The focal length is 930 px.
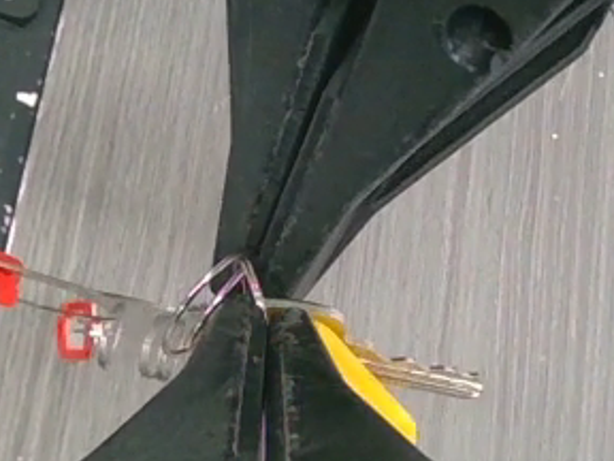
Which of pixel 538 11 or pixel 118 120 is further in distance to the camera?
pixel 118 120

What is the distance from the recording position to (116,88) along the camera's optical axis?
1.445 feet

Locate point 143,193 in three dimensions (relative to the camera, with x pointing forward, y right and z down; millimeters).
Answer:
(439, -78, -18)

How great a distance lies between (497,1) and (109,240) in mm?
354

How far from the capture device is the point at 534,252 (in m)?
0.525

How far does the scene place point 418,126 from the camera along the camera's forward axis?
0.118m

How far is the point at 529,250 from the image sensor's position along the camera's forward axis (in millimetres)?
525

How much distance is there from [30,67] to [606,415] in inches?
14.37

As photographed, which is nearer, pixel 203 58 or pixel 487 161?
pixel 203 58

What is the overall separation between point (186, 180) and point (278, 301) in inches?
12.23

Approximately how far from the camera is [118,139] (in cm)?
43.8

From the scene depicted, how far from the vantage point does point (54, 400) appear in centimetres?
41.2

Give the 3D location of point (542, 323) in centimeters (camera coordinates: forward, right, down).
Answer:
(52.2, 13.2, 5.2)

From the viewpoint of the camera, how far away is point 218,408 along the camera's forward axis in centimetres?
9.8

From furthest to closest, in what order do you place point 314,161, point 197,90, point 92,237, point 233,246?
point 197,90, point 92,237, point 233,246, point 314,161

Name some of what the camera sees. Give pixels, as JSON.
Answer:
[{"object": "keyring", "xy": [188, 308]}, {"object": "yellow key", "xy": [378, 387]}]

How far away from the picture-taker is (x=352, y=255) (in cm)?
48.0

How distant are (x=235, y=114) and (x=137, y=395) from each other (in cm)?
31.4
